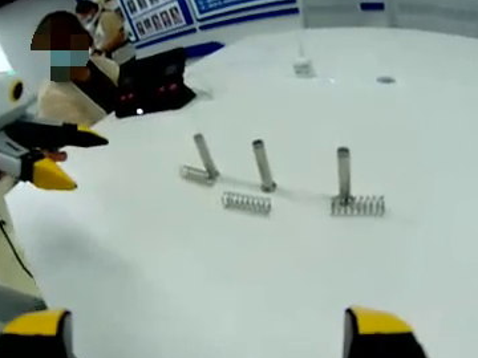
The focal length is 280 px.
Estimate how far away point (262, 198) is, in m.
0.278
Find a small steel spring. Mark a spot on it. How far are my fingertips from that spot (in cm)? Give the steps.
Where the fingertips would meet: pixel (217, 309), depth ≈ 12.5 cm
Small steel spring: pixel (252, 204), depth ≈ 27.7 cm
Forward = object depth - fingertip depth = 27.7 - 12.5 = 15.2 cm
Right of the fingertips ≈ 4.0 cm
Down from the fingertips ≈ -3.9 cm
Distance = √(forward² + right² + down²) = √(15.2² + 4.0² + (-3.9)²) = 16.2 cm
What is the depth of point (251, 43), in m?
0.999
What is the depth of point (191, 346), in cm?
18.0
